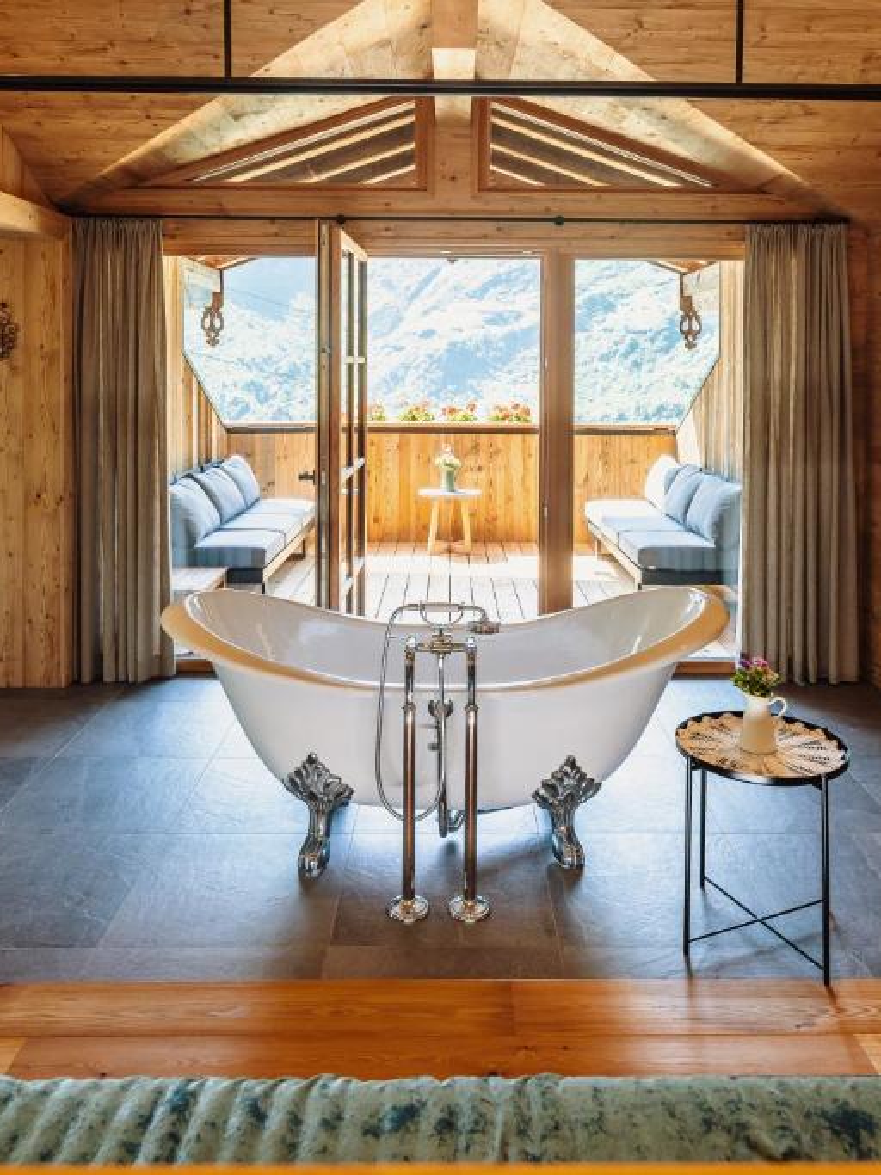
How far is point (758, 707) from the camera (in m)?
3.09
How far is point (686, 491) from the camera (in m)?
6.59
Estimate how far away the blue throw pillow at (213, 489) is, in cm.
673.8
